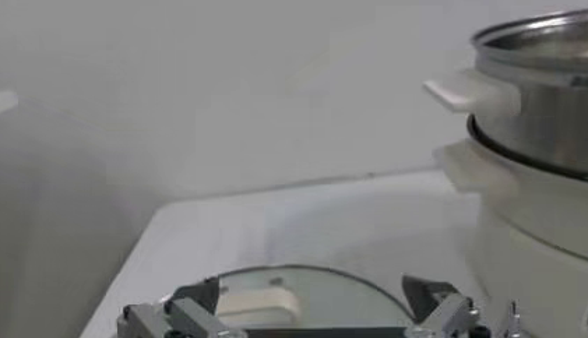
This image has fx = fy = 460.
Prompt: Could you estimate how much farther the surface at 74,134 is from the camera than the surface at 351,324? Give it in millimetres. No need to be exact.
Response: Looks like 297 millimeters.

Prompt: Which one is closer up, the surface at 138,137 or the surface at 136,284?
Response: The surface at 136,284 is nearer the lens.

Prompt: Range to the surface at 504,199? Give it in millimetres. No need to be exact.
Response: Roughly 333 millimeters from the viewpoint.

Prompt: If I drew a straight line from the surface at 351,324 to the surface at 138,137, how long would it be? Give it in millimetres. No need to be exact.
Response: Roughly 449 millimeters in a straight line.

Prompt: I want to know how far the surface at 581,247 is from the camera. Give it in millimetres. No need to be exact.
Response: Somewhere near 294 millimeters.

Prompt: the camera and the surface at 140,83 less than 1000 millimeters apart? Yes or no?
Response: Yes

